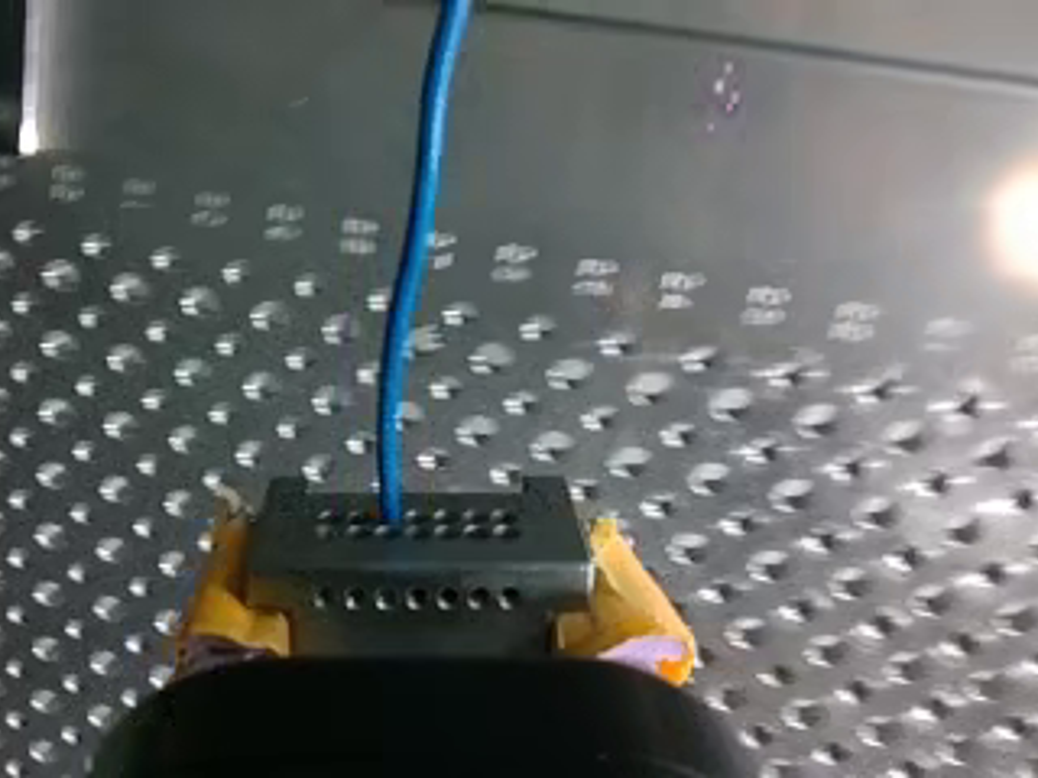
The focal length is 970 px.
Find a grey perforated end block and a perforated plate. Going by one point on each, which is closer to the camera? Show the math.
Grey perforated end block: at (449, 581), depth ≈ 11.6 cm
Perforated plate: at (731, 335), depth ≈ 23.5 cm
Comparison: 11.6 < 23.5
Closer: grey perforated end block
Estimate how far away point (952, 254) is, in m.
0.219
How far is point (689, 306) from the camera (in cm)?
23.5
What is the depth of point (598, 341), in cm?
24.2
